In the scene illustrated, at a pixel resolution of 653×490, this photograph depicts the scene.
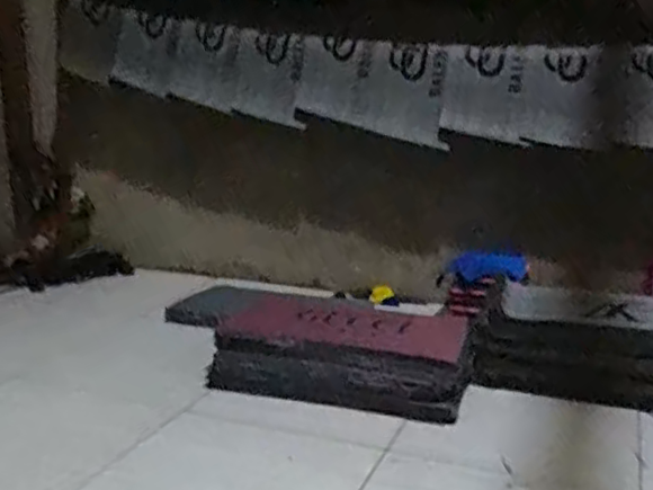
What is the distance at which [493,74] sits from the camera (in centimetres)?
170.6

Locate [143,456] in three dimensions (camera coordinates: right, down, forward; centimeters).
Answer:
(-31.0, 35.9, 122.6)

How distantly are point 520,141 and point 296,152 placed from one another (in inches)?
27.50

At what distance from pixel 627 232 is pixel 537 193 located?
0.249 m

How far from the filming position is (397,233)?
81.46 inches

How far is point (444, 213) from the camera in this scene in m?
1.977

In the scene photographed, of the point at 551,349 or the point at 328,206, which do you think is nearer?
the point at 551,349

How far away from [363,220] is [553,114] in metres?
0.660

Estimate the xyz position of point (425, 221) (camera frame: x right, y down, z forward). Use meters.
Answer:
(0.281, -0.068, 2.012)

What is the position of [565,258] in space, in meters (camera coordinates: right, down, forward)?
(0.640, 0.036, 1.865)

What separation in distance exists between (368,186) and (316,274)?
0.351 meters

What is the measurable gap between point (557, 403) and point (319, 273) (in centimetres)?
103.3

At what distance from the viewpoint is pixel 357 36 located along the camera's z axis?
5.996 ft

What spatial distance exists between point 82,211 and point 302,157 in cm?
75.5

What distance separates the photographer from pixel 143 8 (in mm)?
1967

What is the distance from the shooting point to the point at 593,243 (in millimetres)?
1821

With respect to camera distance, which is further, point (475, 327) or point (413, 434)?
point (475, 327)

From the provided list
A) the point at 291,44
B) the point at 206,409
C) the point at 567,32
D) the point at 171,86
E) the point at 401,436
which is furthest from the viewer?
the point at 171,86

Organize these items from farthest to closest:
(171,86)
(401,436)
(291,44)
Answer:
(171,86)
(291,44)
(401,436)

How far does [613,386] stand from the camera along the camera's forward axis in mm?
1340

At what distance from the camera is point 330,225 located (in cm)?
220.3

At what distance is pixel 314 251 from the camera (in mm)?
2236

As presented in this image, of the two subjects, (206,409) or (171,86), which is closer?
(206,409)
